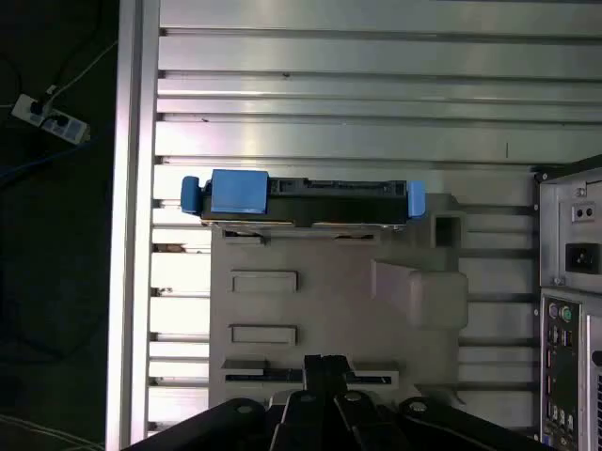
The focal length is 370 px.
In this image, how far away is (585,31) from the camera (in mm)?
341

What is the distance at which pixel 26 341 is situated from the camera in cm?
114.4

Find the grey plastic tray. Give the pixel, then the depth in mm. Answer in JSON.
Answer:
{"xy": [310, 315], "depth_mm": 324}

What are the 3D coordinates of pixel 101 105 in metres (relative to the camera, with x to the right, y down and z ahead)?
(-0.620, -0.390, 1.162)

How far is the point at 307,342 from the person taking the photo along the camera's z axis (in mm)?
324

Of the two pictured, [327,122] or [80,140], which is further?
[80,140]

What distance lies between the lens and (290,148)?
33.9 cm

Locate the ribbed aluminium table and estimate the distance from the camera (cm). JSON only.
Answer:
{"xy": [329, 94], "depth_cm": 34.1}

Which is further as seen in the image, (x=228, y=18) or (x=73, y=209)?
(x=73, y=209)

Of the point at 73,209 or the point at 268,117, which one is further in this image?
the point at 73,209

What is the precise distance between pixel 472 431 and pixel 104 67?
137.5 centimetres

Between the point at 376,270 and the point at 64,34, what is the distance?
1339mm

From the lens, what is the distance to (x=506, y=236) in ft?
1.101

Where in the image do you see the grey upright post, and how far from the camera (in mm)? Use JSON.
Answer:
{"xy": [414, 292], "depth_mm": 192}

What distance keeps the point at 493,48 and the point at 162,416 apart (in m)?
0.450

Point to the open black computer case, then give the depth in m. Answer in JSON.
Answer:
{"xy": [569, 283], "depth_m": 0.310}

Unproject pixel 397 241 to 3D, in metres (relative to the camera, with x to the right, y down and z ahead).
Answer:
(0.087, 0.011, 0.328)

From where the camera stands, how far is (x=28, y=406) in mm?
1144

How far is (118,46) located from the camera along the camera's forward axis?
0.340 metres

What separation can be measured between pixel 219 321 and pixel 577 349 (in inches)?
11.37

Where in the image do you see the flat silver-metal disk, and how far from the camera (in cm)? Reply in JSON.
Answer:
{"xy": [310, 199], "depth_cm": 18.1}

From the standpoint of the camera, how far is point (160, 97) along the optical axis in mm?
342
